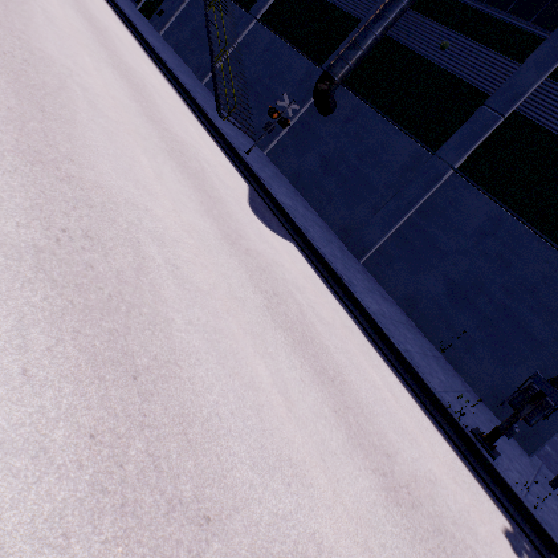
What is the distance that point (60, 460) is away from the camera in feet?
9.96

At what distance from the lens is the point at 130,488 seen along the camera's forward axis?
10.7 feet

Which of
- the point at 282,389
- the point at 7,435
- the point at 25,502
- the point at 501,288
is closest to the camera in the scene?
the point at 25,502

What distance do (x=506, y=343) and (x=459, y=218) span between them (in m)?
4.47

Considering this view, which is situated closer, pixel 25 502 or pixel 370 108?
pixel 25 502

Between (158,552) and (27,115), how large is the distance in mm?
5905

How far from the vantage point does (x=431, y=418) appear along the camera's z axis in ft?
30.3

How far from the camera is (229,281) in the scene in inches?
275

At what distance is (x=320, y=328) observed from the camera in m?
8.42

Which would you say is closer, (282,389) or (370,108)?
(282,389)

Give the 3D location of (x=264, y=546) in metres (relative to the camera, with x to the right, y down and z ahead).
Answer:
(-0.09, 2.09, 3.71)

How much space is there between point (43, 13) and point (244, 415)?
40.3 feet

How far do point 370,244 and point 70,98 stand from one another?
1124 cm

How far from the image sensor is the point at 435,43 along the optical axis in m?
16.3

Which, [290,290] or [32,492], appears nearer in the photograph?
[32,492]

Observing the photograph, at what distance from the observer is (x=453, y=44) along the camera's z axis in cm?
1582

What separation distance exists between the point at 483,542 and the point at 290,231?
849 centimetres

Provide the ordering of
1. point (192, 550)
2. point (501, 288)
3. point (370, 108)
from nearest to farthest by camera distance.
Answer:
point (192, 550) → point (501, 288) → point (370, 108)

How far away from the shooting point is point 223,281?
268 inches

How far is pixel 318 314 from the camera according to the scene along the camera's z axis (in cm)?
897

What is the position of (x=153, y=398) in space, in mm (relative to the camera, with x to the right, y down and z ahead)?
(-1088, 1013, 3996)

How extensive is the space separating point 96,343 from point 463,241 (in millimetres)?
13188

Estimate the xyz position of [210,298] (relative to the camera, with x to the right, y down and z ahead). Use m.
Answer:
(-0.94, 0.24, 6.08)
